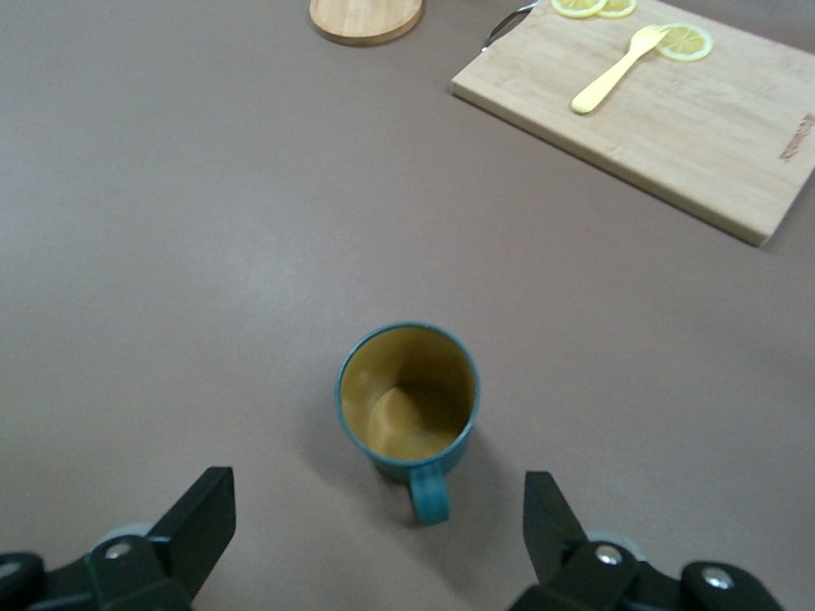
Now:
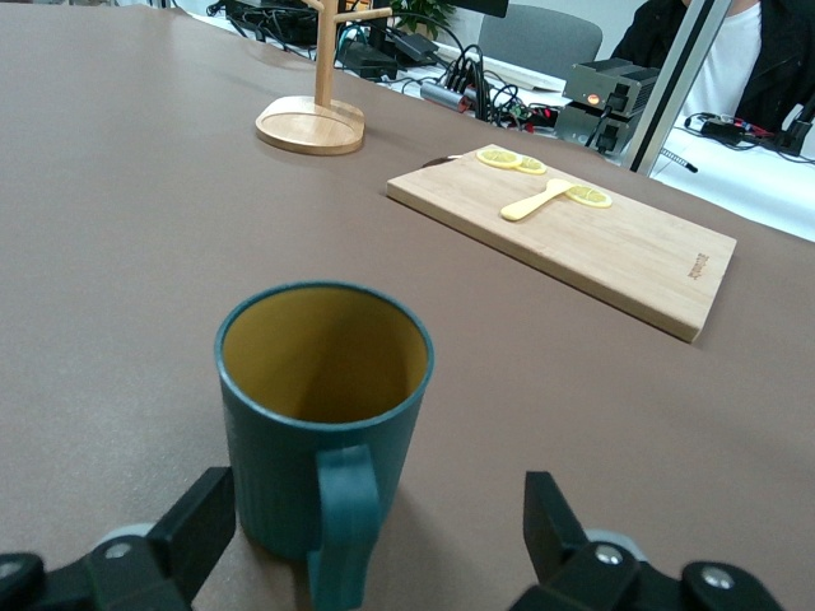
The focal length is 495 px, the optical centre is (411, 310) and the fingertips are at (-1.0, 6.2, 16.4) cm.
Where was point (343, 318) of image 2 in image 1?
[414, 341]
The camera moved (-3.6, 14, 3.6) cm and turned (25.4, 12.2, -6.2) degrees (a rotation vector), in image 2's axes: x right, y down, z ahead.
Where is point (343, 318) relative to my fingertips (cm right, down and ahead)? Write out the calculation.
In image 1: (414, 341)
Lens distortion: small
With the camera's turn undone = (414, 341) rotated by (-25.4, -12.2, 6.2) degrees = (281, 582)
Disparity in y = 582 - 318 = 264 px
Pixels from centre = 582 - 310 = 272 px
Depth = (focal length * move down - pixels from centre * move ahead) / disparity = (495 * 14 - 272 * 3.6) / 264 = (6930 - 979.2) / 264 = 5950.8 / 264 = 22.5 cm
Right of the camera = (x - centre x) * depth / focal length = (343 - 411) * 22.5 / 495 = -3.1 cm
Down from the camera = (y - centre y) * depth / focal length = (318 - 310) * 22.5 / 495 = 0.4 cm
From the fingertips = (right, down, depth) - fingertips = (-3.1, 0.4, 22.5) - (-1.0, 6.2, 16.4) = (-2.1, -5.8, 6.1) cm
If I closed now, would that point be between the fingertips? no
